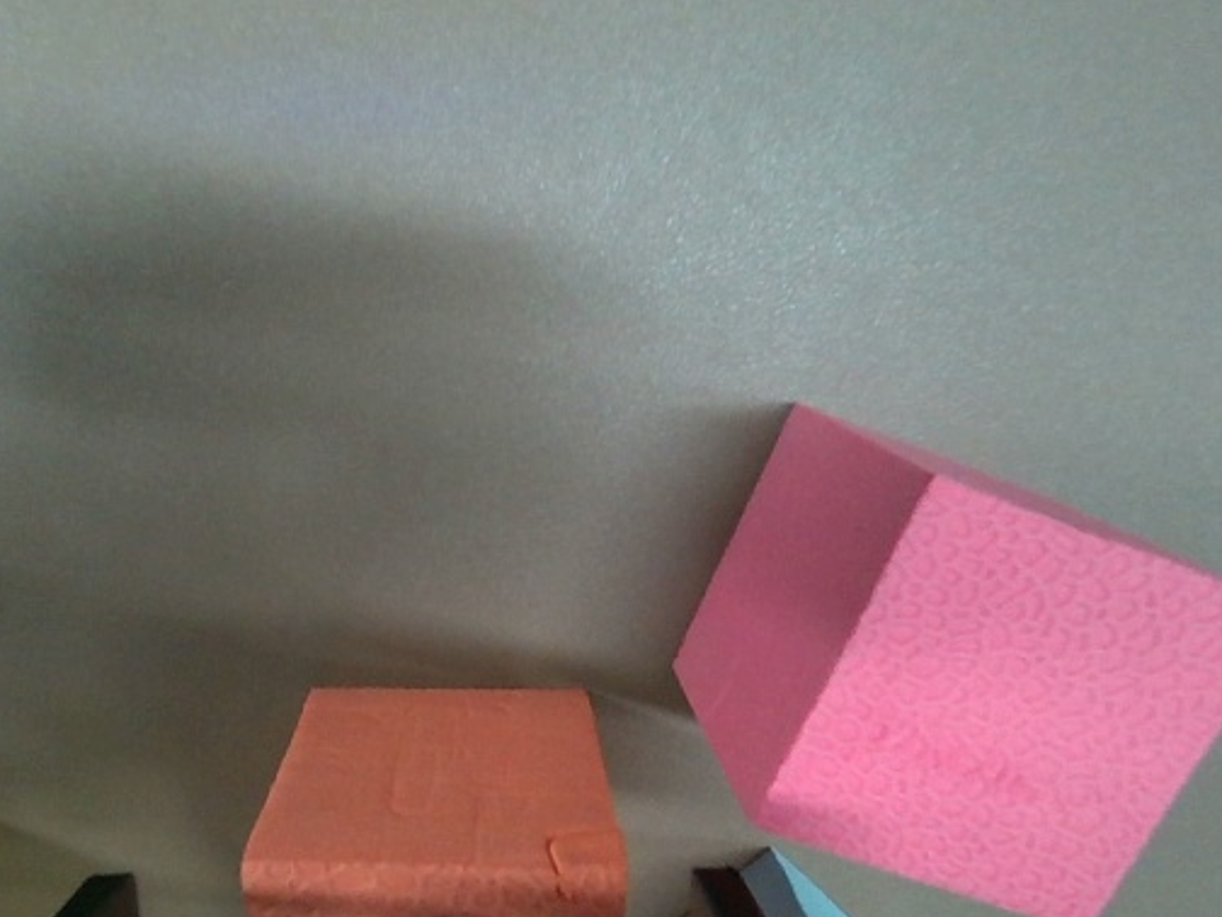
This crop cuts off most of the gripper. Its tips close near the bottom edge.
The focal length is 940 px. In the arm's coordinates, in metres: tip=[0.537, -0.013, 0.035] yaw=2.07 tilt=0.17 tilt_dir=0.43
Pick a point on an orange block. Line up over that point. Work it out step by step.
Orange block: at (432, 906)
Going straight down, the gripper lands at: (416, 886)
Gap right in the image ≈ 0.004 m
Gap up in the image ≈ 0.018 m, after correcting for the viewing angle (in raw pixels, the point is below the landing spot)
Image right, in the arm's axes = (cos(yaw), sin(yaw)) = (cos(2.07), sin(2.07)) = (-0.479, 0.878)
Image up, in the arm's axes = (-sin(yaw), cos(yaw)) = (-0.878, -0.479)
Move = gap right · image right + gap up · image up = 0.004 · (-0.479, 0.878) + 0.018 · (-0.878, -0.479) = (-0.018, -0.005) m
Target = tip + move = (0.537, -0.013) + (-0.018, -0.005) = (0.519, -0.018) m
Length of the move = √((-0.018)² + (-0.005)²) = 0.019 m
Lined up to begin with (within 0.02 m)? 0.019 < 0.02, so yes
